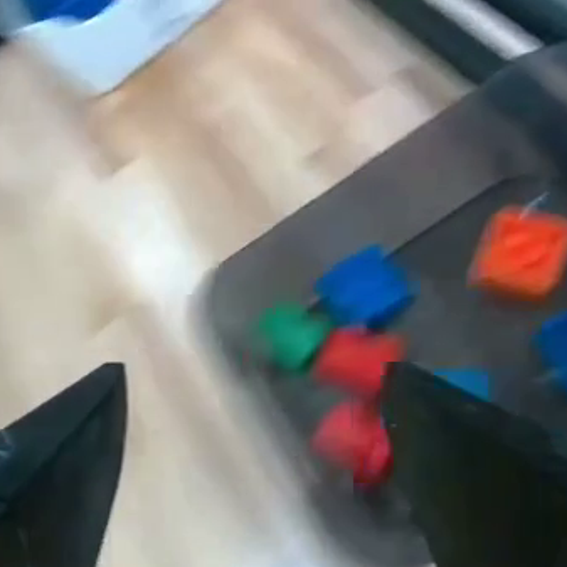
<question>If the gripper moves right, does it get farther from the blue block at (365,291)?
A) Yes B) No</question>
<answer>B</answer>
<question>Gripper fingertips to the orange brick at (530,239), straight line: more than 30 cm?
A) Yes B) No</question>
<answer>B</answer>
